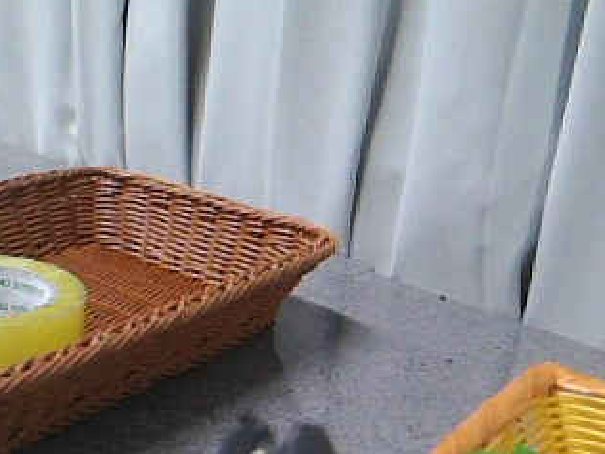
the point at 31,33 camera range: 0.972 m
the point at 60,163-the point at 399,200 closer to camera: the point at 399,200
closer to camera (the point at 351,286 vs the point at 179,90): the point at 351,286
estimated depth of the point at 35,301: 0.515 m
